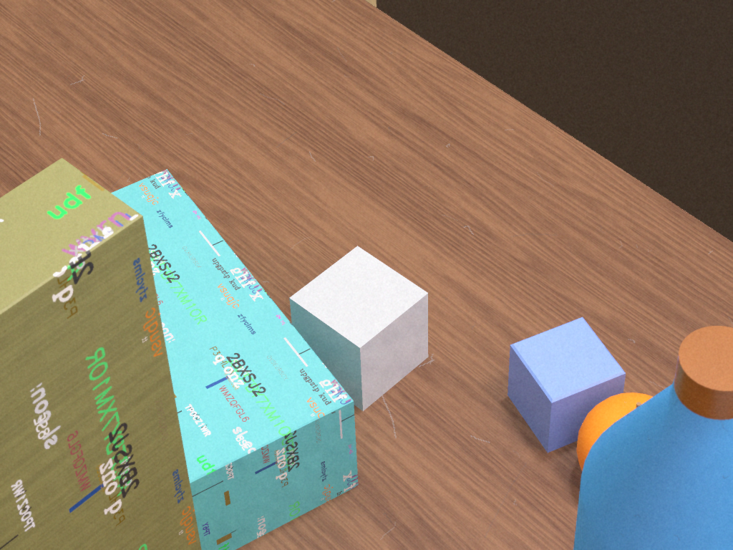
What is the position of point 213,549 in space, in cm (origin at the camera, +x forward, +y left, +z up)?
(89.6, 8.2, -14.7)

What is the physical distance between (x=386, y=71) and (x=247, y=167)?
133mm

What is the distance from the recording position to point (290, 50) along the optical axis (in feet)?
3.94

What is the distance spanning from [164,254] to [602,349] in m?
0.25

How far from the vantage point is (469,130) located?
1136 mm

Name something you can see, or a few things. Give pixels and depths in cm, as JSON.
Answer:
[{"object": "block", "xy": [561, 380], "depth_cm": 92.2}]

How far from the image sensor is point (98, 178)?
1113 mm

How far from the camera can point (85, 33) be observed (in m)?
1.22

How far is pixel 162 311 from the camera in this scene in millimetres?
927

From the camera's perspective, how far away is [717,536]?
605 mm

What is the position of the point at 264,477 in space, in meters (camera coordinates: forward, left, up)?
(0.879, 0.053, -0.106)

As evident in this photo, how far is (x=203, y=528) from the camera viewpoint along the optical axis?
0.88 m

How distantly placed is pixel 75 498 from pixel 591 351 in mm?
330

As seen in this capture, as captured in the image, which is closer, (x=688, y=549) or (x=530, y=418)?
(x=688, y=549)

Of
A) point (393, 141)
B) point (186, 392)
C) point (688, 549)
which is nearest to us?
point (688, 549)

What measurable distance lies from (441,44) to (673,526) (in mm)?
1052

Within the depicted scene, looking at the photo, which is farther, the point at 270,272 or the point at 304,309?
the point at 270,272

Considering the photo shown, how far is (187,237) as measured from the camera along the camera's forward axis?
3.169ft
